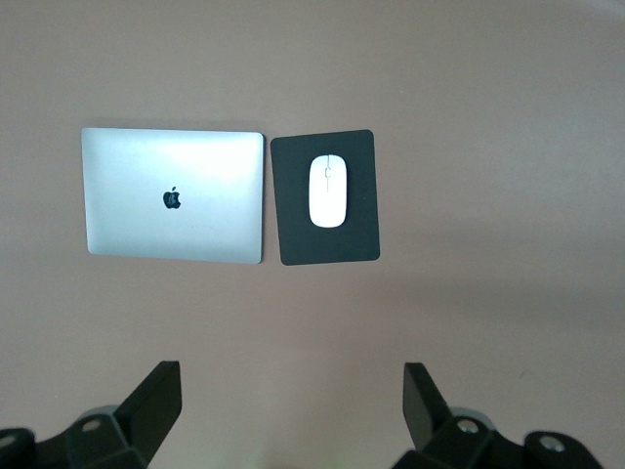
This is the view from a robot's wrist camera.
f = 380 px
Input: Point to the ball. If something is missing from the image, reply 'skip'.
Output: skip
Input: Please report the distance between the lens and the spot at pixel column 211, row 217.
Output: 62.4 centimetres
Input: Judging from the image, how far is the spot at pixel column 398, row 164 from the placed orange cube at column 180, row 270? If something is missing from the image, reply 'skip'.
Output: skip
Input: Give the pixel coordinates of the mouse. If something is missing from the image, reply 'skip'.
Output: column 327, row 191
